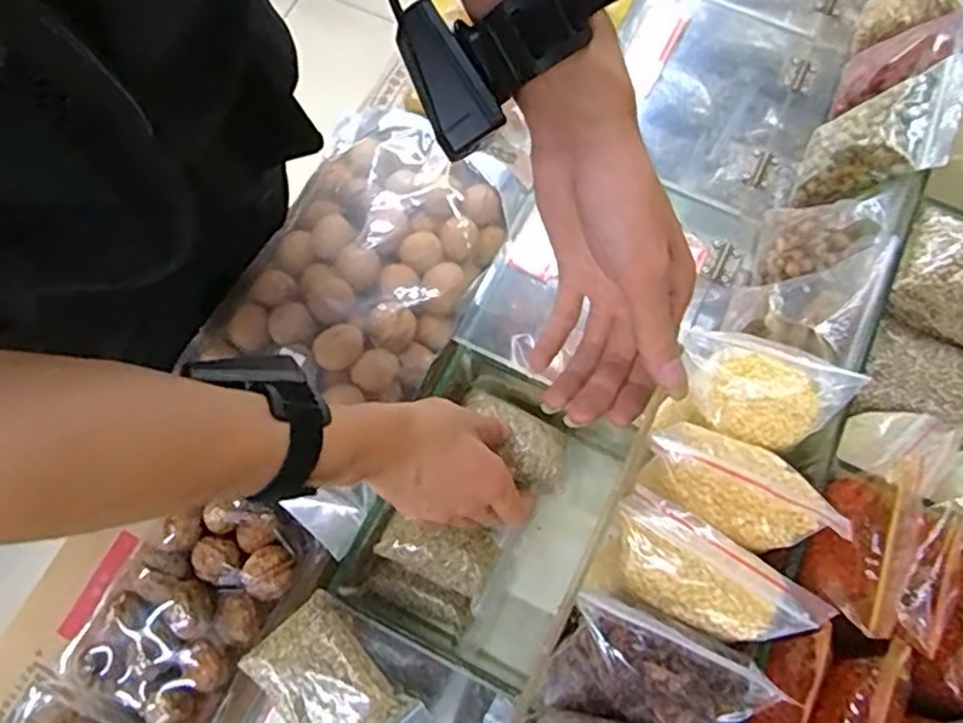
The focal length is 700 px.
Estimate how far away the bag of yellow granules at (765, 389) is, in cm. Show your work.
Edges: (682, 335), (857, 394)
True size ~ 11.5 cm
Size in the image = sqrt((857 - 682)**2 + (394 - 335)**2) = 185 px
Distance = focal length * true size / size in the image = 700 * 11.5 / 185 = 43.5 cm
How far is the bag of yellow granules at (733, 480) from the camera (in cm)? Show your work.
Edges: (668, 426), (848, 537)
True size ~ 11.8 cm
Size in the image = sqrt((848 - 668)**2 + (537 - 426)**2) = 211 px
Distance = focal length * true size / size in the image = 700 * 11.8 / 211 = 39.1 cm
